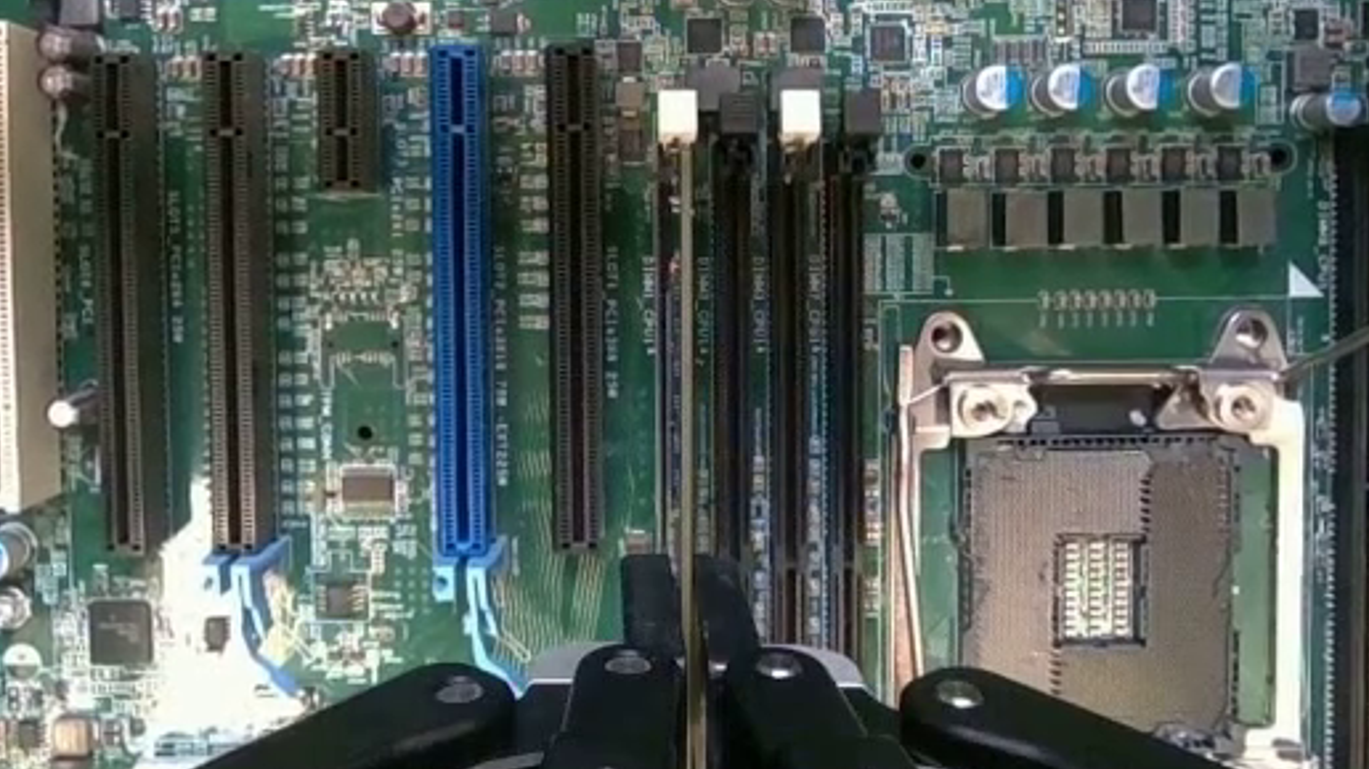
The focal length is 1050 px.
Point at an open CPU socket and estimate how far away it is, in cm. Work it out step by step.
Location: (1094, 547)
Edges: (956, 544), (1301, 544)
Apparent span = 1301 - 956 = 345 px
Real span ≈ 6.4 cm
Distance from the camera = focal length · real span / apparent span = 1050 · 6.4 / 345 = 19.5 cm
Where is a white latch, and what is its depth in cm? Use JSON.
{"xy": [680, 115], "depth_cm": 17.4}
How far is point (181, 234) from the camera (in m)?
0.19
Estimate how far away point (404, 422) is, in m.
0.19
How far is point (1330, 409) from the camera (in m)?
0.19
